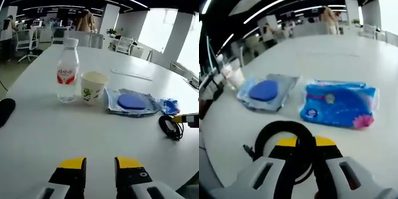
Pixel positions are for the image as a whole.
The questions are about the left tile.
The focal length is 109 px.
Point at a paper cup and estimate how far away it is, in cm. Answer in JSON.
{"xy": [93, 86], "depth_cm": 26.5}
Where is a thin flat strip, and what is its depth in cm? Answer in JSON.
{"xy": [131, 74], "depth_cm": 59.0}
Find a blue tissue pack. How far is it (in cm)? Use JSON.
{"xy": [170, 106], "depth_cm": 40.5}
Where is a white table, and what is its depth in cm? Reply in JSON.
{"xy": [61, 142], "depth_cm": 21.0}
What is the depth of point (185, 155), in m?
0.245
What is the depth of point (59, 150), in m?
0.196
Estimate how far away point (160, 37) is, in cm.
257.1
